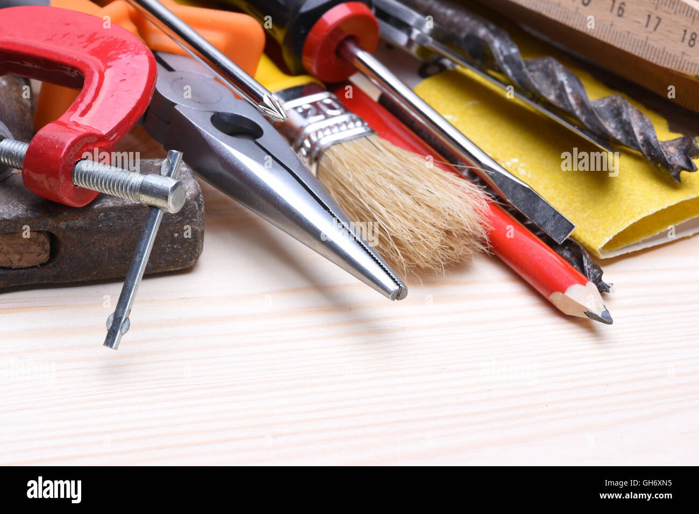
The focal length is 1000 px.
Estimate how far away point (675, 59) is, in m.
0.254
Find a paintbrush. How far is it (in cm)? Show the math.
Position in the image: (379, 179)
Opposite edges: (258, 72), (472, 257)
Size in the image = √((472 - 258)² + (257 - 72)²) = 283 px
True size ≈ 6.5 cm
Distance = focal length × true size / size in the image = 1000 × 6.5 / 283 = 23.0 cm
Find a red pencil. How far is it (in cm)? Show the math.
Position in the image: (503, 225)
Opposite edges: (339, 85), (610, 324)
Size in the image = √((610 - 339)² + (324 - 85)²) = 361 px
True size ≈ 8.0 cm
Distance = focal length × true size / size in the image = 1000 × 8.0 / 361 = 22.2 cm
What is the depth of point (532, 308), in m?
0.221
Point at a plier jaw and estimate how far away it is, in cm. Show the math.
Position in the image: (256, 167)
Opposite edges: (156, 56), (403, 297)
Size in the image = √((403 - 156)² + (297 - 56)²) = 345 px
True size ≈ 7.6 cm
Distance = focal length × true size / size in the image = 1000 × 7.6 / 345 = 22.0 cm
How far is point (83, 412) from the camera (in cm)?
19.2
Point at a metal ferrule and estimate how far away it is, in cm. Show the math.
Position in the image: (317, 122)
Opposite edges: (277, 95), (372, 134)
Size in the image = √((372 - 277)² + (134 - 95)²) = 103 px
True size ≈ 2.5 cm
Distance = focal length × true size / size in the image = 1000 × 2.5 / 103 = 24.3 cm
